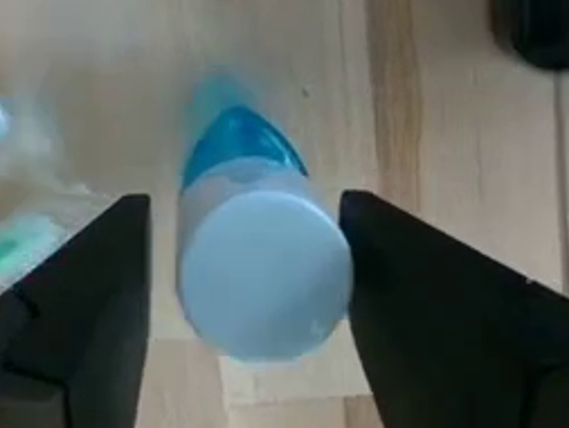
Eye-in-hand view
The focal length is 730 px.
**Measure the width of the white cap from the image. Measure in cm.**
2.1

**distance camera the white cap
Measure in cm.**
8.8

